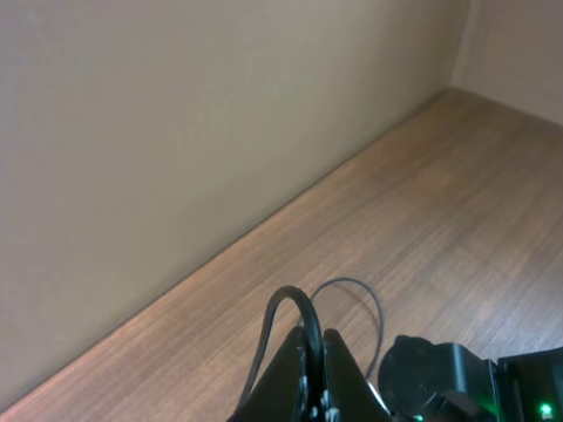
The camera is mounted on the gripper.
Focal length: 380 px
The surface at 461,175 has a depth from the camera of 0.74 m.
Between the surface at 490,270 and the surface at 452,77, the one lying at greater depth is the surface at 452,77.
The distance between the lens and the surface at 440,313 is 0.54 m.
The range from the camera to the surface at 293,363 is 0.07 m.
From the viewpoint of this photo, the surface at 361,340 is 0.53 m away.
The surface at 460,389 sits 0.24 m from the camera.
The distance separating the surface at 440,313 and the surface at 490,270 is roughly 0.12 m.
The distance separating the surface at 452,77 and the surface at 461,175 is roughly 0.38 m.
